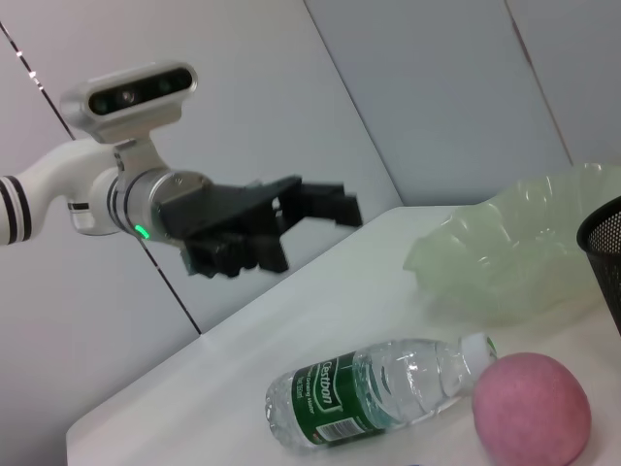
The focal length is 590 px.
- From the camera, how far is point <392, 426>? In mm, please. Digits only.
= 433
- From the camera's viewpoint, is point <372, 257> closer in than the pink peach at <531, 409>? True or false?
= False
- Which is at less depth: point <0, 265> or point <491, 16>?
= point <491, 16>
